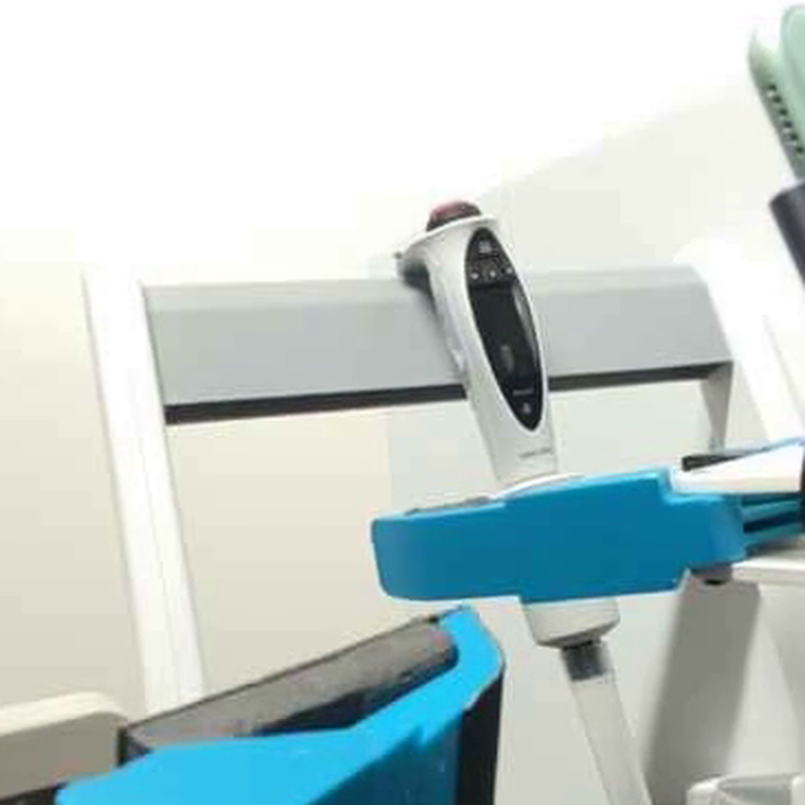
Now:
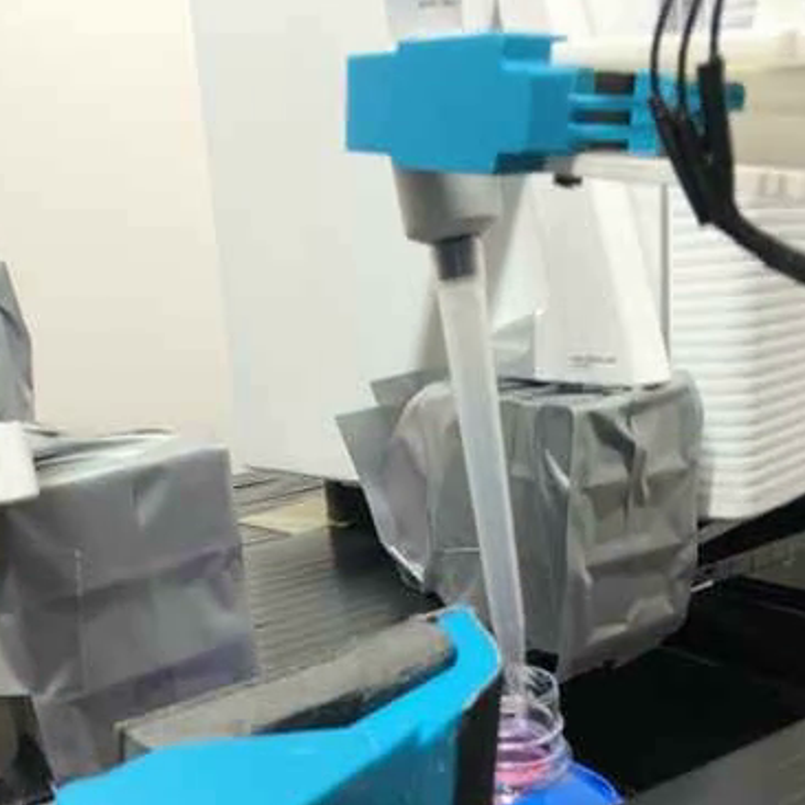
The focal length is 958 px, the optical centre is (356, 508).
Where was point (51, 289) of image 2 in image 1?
[230, 623]
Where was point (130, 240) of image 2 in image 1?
[306, 572]
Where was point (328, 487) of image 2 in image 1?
out of view
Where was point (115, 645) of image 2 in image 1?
out of view
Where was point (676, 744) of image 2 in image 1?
out of view
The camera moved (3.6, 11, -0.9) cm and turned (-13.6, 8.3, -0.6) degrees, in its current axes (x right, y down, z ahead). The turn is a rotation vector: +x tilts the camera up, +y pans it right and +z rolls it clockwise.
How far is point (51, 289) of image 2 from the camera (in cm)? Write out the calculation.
Same point in image 1: (230, 623)
Lens distortion: small
Without the rotation = (230, 623) rotated by (13.6, -8.3, 0.6) degrees = (84, 392)
Parallax in y = 392 - 289 = 103 px
Pixels from centre = 392 - 508 = -116 px
Depth = (focal length * move down - pixels from centre * move ahead) / parallax = (958 * 11 - (-116) * (-0.9)) / 103 = (10538 - 104.4) / 103 = 10433.6 / 103 = 101.3 cm
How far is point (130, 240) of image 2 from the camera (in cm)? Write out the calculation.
Same point in image 1: (306, 572)
Lens distortion: small
Without the rotation = (306, 572) rotated by (13.6, -8.3, 0.6) degrees = (163, 340)
Parallax in y = 340 - 240 = 100 px
Pixels from centre = 340 - 508 = -168 px
Depth = (focal length * move down - pixels from centre * move ahead) / parallax = (958 * 11 - (-168) * (-0.9)) / 100 = (10538 - 151.2) / 100 = 10386.8 / 100 = 103.9 cm
